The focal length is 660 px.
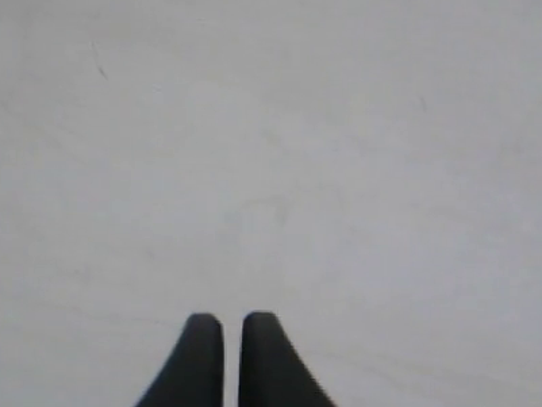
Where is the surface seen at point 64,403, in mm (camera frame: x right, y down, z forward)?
(-103, 100, 333)

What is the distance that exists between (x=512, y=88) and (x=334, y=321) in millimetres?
150

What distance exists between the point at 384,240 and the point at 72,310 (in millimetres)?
162

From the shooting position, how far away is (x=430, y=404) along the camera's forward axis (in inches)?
13.93

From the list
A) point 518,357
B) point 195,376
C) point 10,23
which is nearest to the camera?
point 195,376

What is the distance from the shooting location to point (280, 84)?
335mm

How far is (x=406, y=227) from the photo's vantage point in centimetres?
34.7

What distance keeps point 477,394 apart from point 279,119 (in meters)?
0.175

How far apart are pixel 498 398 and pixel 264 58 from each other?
8.38 inches

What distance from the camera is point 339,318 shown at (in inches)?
13.61

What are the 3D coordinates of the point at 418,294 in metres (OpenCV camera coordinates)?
(0.076, 0.046, 0.350)

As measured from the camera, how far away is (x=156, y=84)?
0.328 metres

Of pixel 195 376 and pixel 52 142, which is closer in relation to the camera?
pixel 195 376

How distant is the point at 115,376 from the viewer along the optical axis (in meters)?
0.335

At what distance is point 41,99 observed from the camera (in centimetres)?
32.3

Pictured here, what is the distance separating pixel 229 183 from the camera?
1.101 feet

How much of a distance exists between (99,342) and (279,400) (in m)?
0.265

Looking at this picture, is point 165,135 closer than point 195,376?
No

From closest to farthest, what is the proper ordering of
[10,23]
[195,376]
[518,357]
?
[195,376]
[10,23]
[518,357]

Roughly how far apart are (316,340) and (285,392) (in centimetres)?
26.1

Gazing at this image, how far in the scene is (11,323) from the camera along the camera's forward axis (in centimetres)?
32.8

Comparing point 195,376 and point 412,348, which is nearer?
point 195,376

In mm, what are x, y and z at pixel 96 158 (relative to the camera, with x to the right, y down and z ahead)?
(-87, -22, 328)
